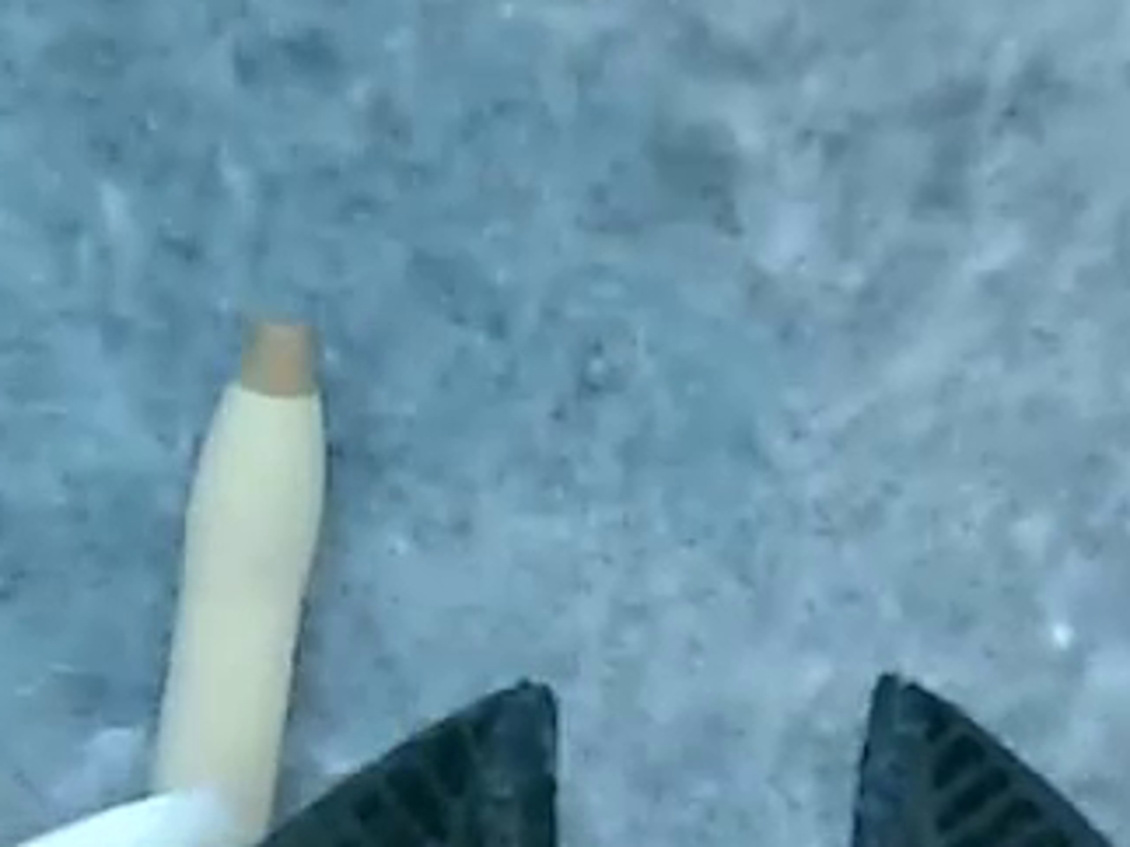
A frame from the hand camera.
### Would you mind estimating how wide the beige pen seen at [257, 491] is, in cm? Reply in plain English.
Width-wise, the beige pen seen at [257, 491] comes in at 1.0 cm.

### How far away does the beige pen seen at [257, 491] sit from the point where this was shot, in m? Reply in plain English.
The depth of the beige pen seen at [257, 491] is 0.132 m.

